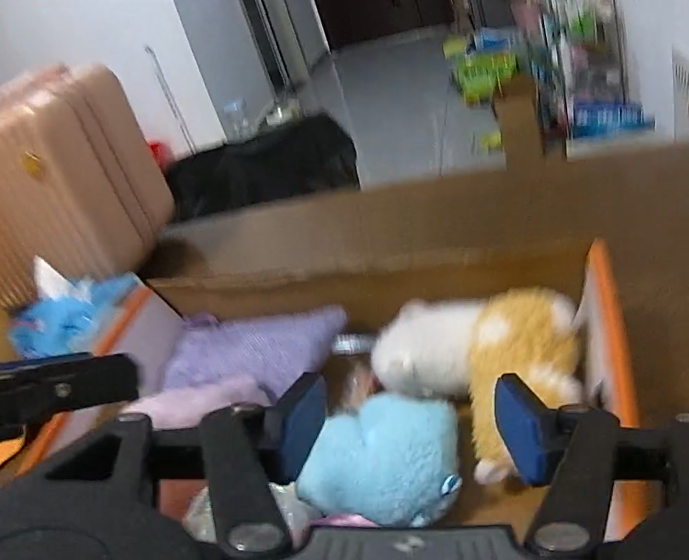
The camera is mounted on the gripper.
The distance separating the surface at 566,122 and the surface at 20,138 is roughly 181 cm.
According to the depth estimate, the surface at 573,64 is 166 cm from the camera.
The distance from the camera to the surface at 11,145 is 43 cm.
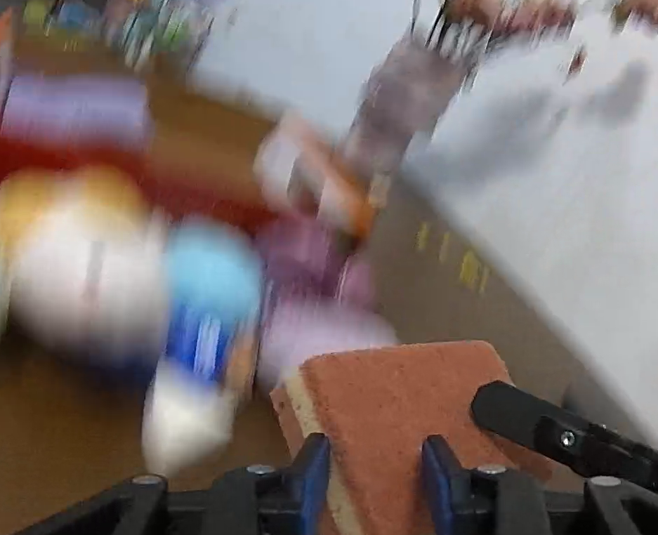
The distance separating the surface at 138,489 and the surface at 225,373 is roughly 17 cm.
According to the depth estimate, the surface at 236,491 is 9 cm from the camera.
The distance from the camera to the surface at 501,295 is 70 cm.
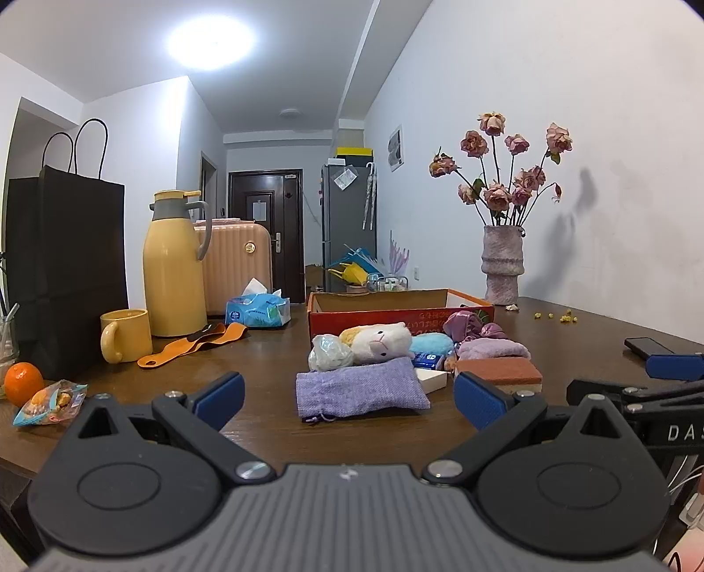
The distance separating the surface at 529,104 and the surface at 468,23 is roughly 71 cm.
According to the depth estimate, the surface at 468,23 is 115 cm from the camera.
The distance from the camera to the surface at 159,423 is 8 cm.
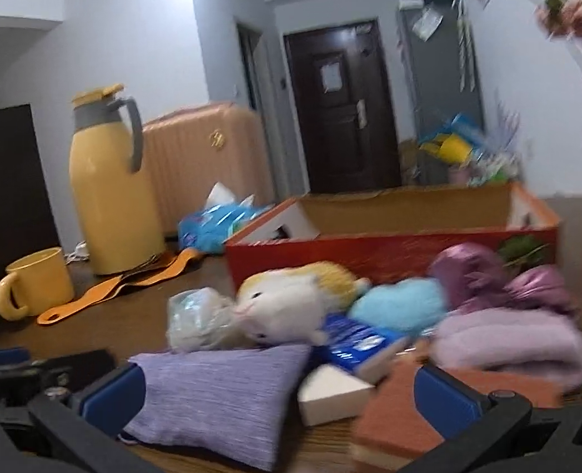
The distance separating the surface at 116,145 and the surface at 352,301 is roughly 48 cm.
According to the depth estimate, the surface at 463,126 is 248 cm from the camera.
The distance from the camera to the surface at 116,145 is 62 cm.
